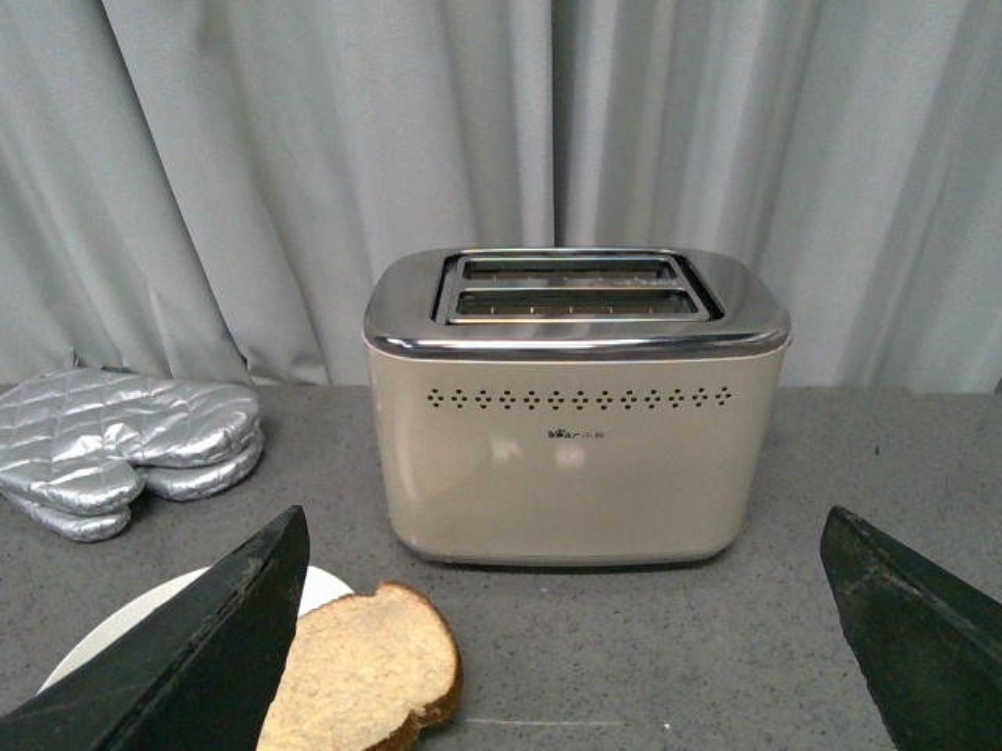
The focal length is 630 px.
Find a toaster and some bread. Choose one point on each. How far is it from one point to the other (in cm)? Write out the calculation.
Toaster: pixel (572, 398), depth: about 34.2 cm
Bread: pixel (373, 665), depth: about 33.4 cm
Offset in the image plane: about 18.0 cm
Depth offset = 34.2 - 33.4 = 0.8 cm
Straight-line distance = sqrt(offset in the image plane^2 + depth offset^2) = sqrt(18.0^2 + 0.8^2) = 18.0 cm
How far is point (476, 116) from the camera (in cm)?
52.3
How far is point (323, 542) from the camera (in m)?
0.457
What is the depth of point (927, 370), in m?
0.644
